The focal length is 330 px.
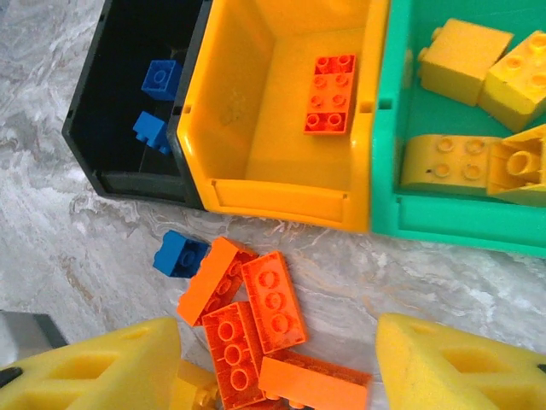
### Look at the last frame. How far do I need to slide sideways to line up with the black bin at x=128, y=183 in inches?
left 4.8

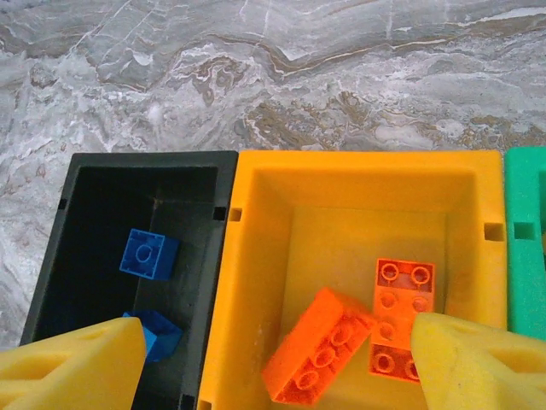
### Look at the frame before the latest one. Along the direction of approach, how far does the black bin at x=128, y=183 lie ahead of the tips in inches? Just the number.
7.5

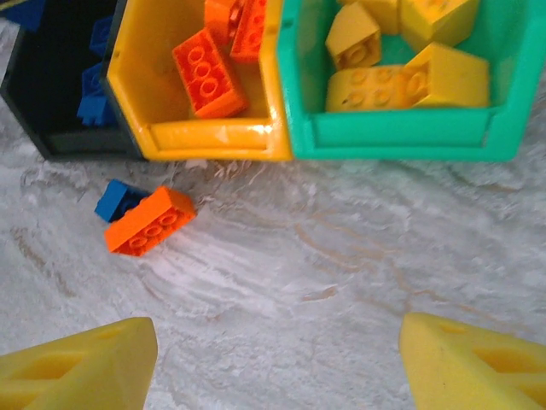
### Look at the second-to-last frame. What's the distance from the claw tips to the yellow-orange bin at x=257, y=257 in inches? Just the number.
3.4

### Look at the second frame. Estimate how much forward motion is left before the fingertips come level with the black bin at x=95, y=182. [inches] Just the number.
5.4

